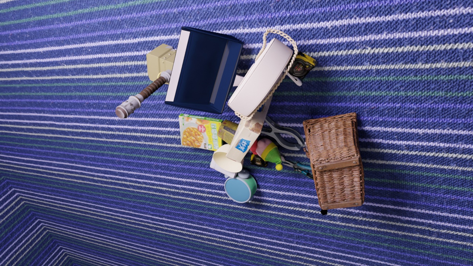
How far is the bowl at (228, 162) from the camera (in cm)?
126.1
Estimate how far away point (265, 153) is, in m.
1.139
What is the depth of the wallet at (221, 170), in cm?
133.3
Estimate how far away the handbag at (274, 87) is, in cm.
92.2
